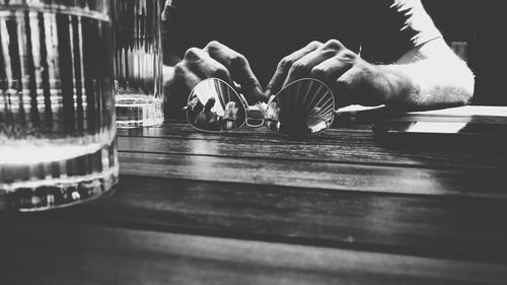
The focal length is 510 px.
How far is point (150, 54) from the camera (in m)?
0.49
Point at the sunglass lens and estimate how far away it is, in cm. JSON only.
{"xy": [301, 109], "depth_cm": 46.2}
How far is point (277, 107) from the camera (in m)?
0.47
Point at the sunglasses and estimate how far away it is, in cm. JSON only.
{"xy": [274, 115], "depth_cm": 46.6}
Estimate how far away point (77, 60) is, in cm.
28.9
